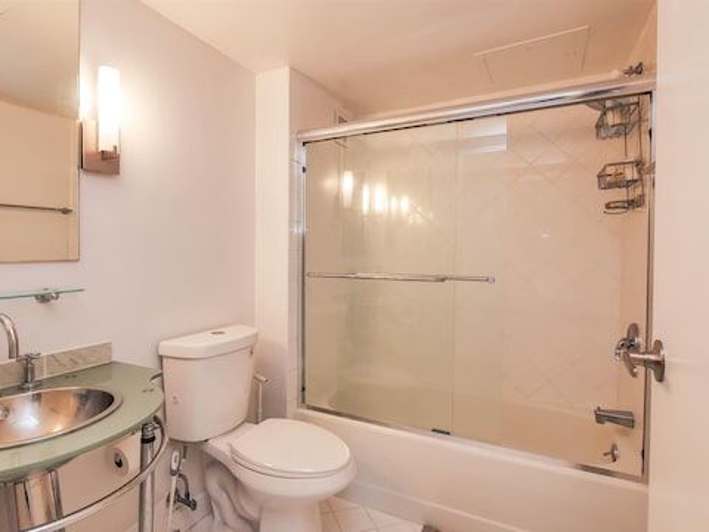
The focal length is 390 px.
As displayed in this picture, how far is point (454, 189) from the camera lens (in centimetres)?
216

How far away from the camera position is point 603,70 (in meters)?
2.07

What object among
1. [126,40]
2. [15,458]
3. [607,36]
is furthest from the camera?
[607,36]

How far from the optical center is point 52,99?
3.80ft

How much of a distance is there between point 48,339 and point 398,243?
1.70 meters

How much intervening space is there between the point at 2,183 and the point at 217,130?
0.90 m

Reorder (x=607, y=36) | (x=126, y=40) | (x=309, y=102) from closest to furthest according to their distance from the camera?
(x=126, y=40)
(x=607, y=36)
(x=309, y=102)

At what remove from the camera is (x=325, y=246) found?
2.22 meters

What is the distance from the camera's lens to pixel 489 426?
2.00 metres

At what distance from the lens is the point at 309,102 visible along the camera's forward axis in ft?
6.91

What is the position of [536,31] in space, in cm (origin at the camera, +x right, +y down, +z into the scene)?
(77, -99, 168)

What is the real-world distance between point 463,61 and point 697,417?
1.85m

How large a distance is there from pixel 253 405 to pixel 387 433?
71 centimetres

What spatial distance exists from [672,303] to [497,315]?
1.52 m

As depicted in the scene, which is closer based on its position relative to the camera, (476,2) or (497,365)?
(476,2)

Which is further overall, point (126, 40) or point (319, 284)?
point (319, 284)

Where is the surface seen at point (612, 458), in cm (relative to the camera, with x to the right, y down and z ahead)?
(104, 78, 162)

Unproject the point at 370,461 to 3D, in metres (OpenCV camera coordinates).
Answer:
(0.07, 0.91, 1.80)

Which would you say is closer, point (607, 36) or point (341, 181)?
point (607, 36)

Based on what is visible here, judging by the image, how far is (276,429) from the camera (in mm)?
1561

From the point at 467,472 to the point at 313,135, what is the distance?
169 centimetres

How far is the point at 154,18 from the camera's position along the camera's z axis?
147cm

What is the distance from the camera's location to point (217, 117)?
177 centimetres
